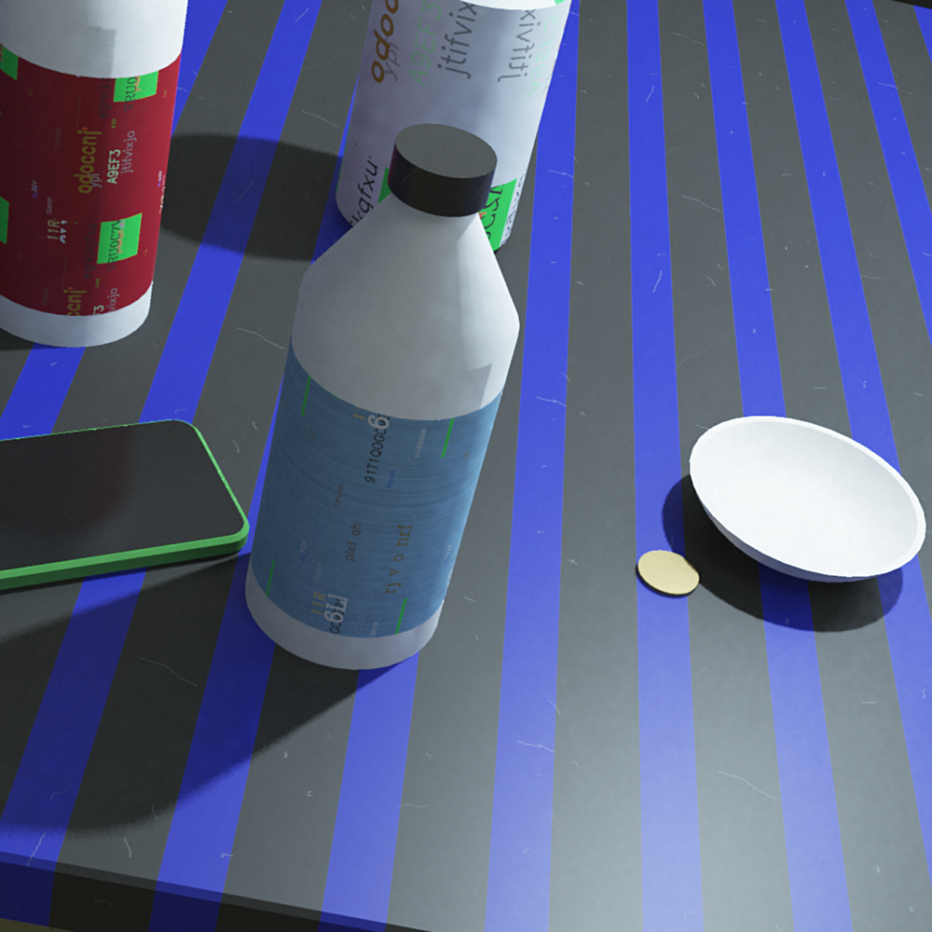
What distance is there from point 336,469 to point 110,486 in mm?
119

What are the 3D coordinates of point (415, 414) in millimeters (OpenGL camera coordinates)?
(-15, 15, -536)

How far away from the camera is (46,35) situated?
0.62 m

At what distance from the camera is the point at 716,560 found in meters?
0.69

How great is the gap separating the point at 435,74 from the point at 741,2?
1.418 feet

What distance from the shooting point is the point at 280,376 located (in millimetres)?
720

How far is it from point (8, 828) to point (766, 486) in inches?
13.28

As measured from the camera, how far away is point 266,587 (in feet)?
1.96

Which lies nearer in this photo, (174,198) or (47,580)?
(47,580)

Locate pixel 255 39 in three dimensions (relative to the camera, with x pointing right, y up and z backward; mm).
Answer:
(-109, 222, -941)

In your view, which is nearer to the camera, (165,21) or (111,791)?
(111,791)

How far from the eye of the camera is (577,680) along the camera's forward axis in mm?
621

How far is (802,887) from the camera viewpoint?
1.870ft

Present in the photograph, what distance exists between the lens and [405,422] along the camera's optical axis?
53.8 centimetres

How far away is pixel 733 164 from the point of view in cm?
94.6

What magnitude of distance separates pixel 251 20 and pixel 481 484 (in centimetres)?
37.8

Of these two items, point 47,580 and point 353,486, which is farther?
point 47,580
